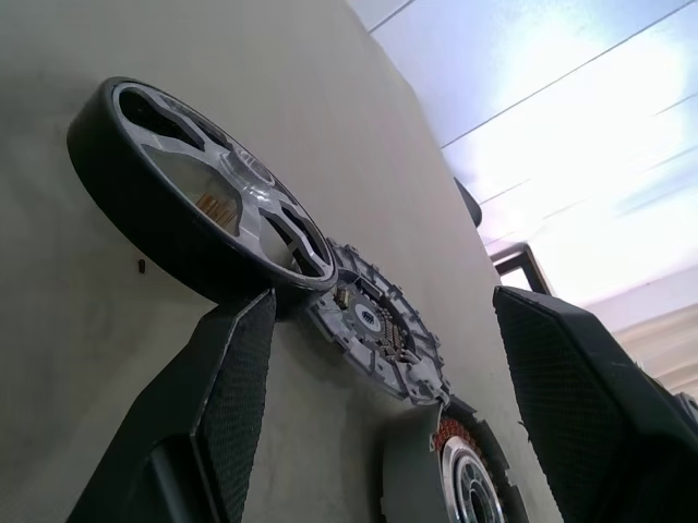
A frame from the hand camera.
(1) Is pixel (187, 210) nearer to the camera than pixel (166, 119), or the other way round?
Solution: Pixel (187, 210)
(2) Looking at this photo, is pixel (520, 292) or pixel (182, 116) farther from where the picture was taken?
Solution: Pixel (182, 116)
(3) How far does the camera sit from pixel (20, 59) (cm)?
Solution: Approximately 11.1 cm
